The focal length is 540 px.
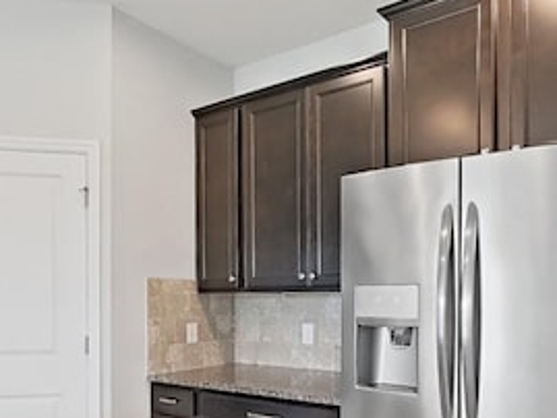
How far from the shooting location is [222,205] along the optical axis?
11.0ft

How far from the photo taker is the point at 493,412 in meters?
1.57

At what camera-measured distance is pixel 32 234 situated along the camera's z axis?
3011 mm

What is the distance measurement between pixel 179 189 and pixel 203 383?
4.02ft

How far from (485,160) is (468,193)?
12 cm

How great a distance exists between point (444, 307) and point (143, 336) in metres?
1.94

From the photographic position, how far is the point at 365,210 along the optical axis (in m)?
2.07

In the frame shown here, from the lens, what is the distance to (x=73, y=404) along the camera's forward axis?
2.89 m

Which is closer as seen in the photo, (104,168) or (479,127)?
(479,127)

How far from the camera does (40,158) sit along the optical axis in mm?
3089

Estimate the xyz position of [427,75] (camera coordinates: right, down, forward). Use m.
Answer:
(0.64, -0.54, 2.34)

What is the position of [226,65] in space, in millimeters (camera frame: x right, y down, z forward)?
(-292, -892, 3880)

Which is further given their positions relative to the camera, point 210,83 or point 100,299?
point 210,83

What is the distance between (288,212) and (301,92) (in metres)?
0.62

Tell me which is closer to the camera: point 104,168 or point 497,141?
point 497,141

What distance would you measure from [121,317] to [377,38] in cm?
209

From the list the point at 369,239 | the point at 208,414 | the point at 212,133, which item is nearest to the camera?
the point at 369,239

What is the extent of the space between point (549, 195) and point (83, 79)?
97.9 inches

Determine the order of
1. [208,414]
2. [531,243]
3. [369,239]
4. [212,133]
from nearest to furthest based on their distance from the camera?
[531,243] → [369,239] → [208,414] → [212,133]

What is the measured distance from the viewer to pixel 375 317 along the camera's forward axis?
195 centimetres

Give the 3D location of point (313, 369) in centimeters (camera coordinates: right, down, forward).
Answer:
(22, 95, 310)

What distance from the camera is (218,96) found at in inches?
150

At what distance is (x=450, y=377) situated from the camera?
168cm
